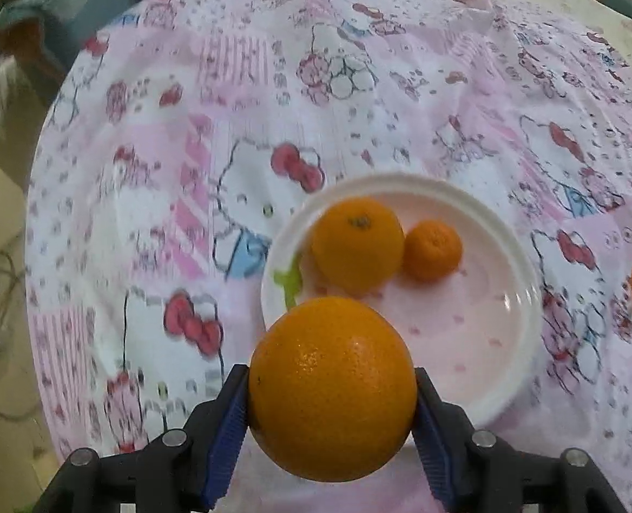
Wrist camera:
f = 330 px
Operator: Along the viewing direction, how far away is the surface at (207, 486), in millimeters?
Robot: approx. 58mm
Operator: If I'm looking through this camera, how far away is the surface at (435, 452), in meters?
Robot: approx. 0.071m
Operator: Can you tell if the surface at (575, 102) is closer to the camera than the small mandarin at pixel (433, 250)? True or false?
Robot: false
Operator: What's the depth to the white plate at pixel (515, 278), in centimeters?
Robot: approx. 22.1cm
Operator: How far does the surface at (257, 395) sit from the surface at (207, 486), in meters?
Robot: approx. 0.037m
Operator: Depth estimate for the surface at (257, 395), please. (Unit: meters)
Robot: approx. 0.093m
